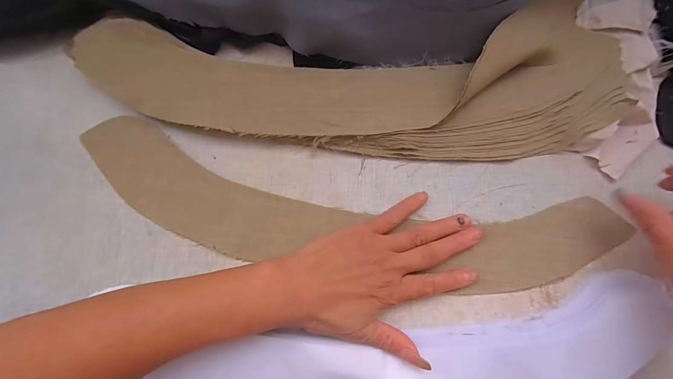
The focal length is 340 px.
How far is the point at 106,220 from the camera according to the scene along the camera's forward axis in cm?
29.0

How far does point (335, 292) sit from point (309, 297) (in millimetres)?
20

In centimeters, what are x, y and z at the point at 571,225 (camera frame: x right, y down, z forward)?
(20.3, 3.1, 29.3)

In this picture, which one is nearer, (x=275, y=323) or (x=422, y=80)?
(x=275, y=323)

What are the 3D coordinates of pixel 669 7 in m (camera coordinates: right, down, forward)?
(0.309, -0.168, 0.313)

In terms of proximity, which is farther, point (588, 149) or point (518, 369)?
point (588, 149)

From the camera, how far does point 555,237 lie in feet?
0.955

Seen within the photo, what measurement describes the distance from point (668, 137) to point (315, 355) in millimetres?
370

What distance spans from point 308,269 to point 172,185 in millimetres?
143

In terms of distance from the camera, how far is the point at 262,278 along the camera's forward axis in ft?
0.793

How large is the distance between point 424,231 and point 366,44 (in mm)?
166

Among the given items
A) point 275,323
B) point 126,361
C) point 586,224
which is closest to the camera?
point 126,361

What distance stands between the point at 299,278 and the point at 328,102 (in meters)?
0.148

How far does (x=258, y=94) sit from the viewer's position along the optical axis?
0.943 feet

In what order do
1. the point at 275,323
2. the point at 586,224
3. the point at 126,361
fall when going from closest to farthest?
the point at 126,361 → the point at 275,323 → the point at 586,224

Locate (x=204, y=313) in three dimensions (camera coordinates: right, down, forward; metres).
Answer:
(-0.086, 0.080, 0.219)

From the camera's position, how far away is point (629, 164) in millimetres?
301

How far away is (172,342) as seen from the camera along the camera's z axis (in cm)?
21.1

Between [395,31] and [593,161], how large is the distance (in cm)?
20.9

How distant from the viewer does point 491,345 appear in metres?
0.267

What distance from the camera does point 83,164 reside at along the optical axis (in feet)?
0.972

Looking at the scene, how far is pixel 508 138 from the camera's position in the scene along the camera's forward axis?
0.965 ft

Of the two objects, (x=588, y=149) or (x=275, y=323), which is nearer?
(x=275, y=323)
